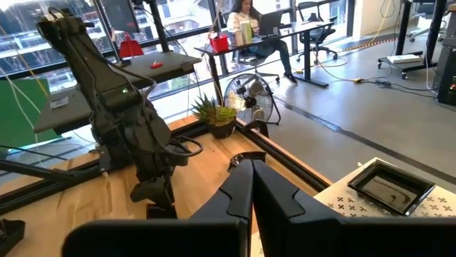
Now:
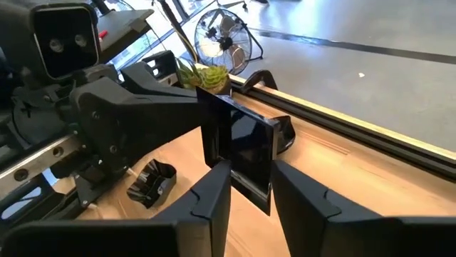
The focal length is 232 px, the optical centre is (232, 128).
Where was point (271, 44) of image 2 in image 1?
[289, 115]
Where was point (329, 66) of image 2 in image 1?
[334, 148]
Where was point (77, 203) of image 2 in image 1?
[96, 168]
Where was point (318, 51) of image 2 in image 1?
[328, 133]
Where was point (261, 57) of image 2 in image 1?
[277, 123]
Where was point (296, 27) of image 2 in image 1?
[315, 108]
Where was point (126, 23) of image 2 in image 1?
[178, 62]
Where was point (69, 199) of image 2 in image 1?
[90, 165]
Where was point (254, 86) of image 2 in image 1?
[251, 129]
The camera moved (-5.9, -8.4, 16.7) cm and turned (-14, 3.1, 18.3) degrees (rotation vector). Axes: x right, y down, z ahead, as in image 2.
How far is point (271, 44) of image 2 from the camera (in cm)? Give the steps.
Match in image 1: (289, 115)
Lens distortion: small
With the camera's turn undone = (289, 115) rotated by (14, -3.1, -18.3) degrees = (262, 41)
Disparity in x = 262 − 271 = -9 px, too small to triangulate
Estimated depth ≈ 235.2 cm
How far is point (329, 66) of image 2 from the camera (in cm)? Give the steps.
Match in image 1: (334, 148)
Lens distortion: small
With the camera's turn undone = (334, 148) rotated by (14, -3.1, -18.3) degrees = (314, 61)
Disparity in x = 314 − 329 = -15 px
Pixels from centre = 314 − 232 = 82 px
Depth = (focal length × move right − pixels from centre × move ahead) / disparity = (232 × (-5.9) − 82 × 16.7) / (-15) = (-1368.8 − 1369.4) / (-15) = -2738.2 / (-15) = 182.5 cm
